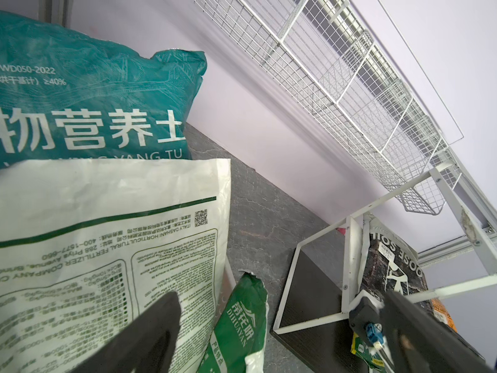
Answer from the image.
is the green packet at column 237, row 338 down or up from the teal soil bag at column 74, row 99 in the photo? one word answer down
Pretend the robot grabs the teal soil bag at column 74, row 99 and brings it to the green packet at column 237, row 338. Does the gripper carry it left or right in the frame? right
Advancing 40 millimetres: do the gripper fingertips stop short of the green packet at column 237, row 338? Yes
